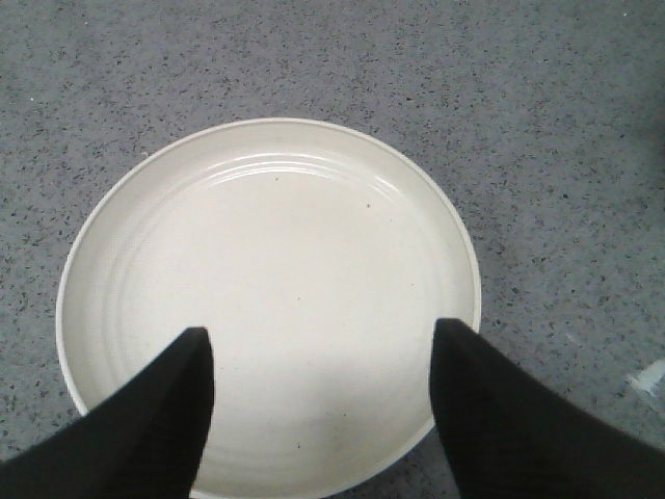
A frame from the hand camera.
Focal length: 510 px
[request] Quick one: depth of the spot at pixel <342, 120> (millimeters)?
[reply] It's roughly 338 mm from the lens.
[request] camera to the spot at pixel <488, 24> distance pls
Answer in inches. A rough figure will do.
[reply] Looks like 15 in.
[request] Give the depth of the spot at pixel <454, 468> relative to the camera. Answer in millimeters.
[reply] 107 mm from the camera.
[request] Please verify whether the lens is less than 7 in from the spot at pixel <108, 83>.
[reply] no
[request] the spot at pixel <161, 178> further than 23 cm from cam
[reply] yes
